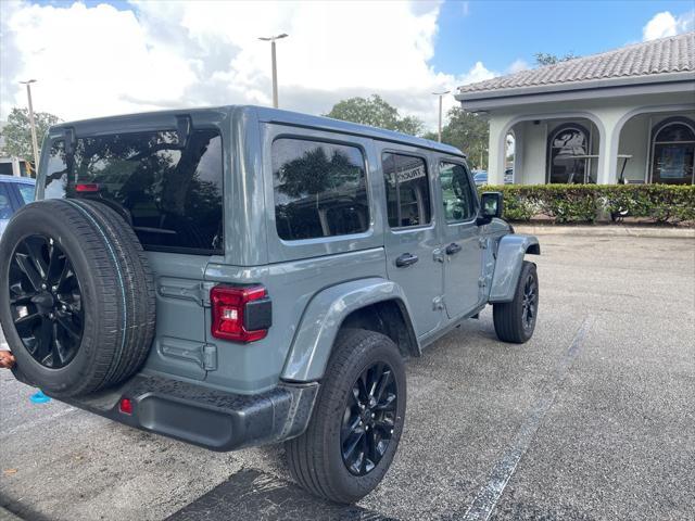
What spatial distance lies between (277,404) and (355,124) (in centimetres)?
154

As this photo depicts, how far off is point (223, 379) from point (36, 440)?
1865 mm

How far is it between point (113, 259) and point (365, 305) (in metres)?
1.16

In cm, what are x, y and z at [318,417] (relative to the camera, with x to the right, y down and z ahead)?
(-13, 71, 245)

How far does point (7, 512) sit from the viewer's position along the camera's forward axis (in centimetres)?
261

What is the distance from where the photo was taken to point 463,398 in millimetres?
3932

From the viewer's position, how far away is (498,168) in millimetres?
15992

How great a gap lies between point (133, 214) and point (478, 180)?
24.4 metres

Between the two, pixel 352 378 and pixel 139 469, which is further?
pixel 139 469

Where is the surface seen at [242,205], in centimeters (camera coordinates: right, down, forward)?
(-43, -23, 222)

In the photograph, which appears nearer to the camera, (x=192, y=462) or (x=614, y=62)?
(x=192, y=462)

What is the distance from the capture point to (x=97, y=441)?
3.33 m

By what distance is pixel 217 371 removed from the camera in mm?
2293

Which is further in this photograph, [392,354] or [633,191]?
[633,191]

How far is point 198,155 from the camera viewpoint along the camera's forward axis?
92.6 inches

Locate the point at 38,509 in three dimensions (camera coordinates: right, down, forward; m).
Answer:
(-1.51, 1.22, 2.65)

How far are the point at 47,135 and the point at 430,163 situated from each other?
93.0 inches

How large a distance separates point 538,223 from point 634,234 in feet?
7.74

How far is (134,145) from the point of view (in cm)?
258

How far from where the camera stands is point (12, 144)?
129 ft

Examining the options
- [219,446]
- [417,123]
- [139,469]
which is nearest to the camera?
[219,446]

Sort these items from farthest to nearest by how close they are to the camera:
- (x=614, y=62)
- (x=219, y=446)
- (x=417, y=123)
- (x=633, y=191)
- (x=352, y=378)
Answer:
(x=417, y=123)
(x=614, y=62)
(x=633, y=191)
(x=352, y=378)
(x=219, y=446)

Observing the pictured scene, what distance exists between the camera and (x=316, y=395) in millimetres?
2418
